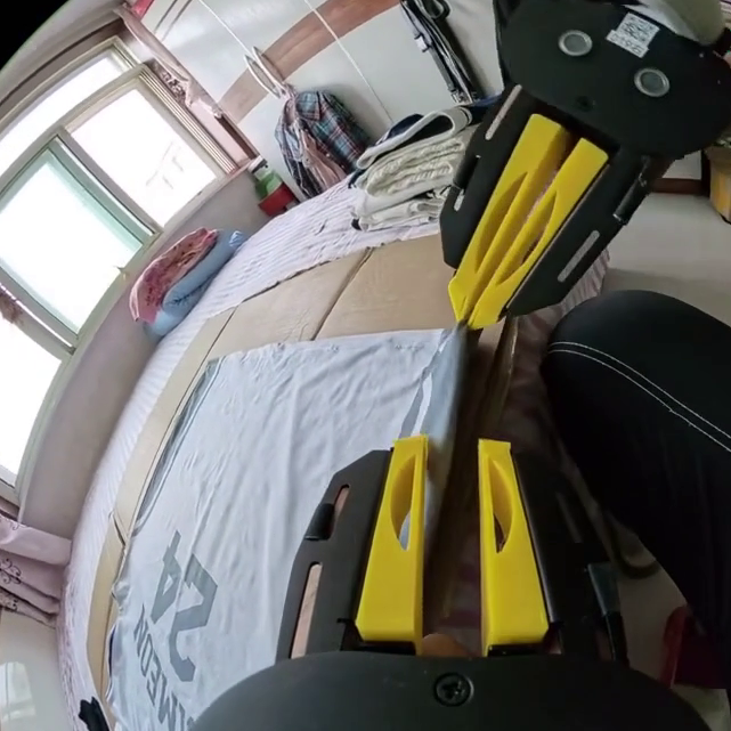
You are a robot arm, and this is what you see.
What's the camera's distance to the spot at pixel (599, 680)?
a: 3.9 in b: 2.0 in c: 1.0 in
c
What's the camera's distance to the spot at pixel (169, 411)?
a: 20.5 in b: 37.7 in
b
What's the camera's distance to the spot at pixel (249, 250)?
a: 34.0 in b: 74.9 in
b
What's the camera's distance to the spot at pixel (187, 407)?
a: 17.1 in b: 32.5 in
b
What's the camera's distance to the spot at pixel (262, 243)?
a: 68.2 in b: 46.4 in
a
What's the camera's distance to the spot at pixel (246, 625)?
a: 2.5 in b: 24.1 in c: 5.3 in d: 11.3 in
d
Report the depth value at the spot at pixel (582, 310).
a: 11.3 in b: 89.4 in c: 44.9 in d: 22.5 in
a
